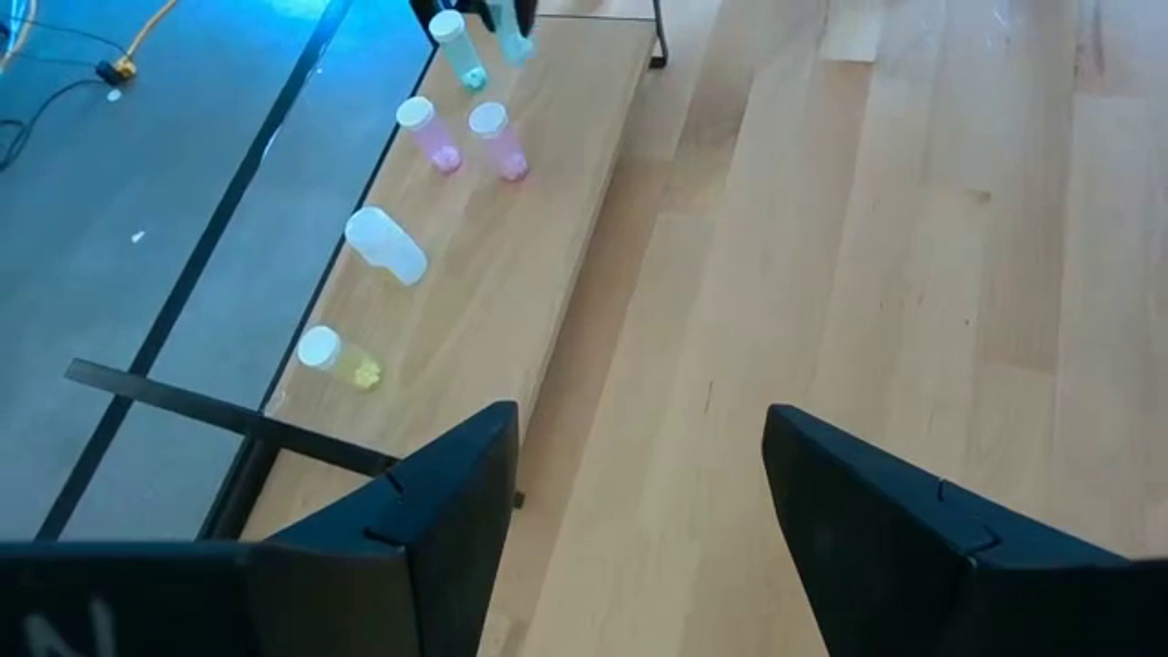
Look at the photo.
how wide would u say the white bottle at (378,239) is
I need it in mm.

33 mm.

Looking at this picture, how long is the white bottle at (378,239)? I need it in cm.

6.6 cm.

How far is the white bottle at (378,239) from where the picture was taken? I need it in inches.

15.7 in.

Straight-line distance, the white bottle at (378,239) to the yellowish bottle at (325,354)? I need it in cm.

8.6 cm.

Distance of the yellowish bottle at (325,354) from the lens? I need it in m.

0.367 m.

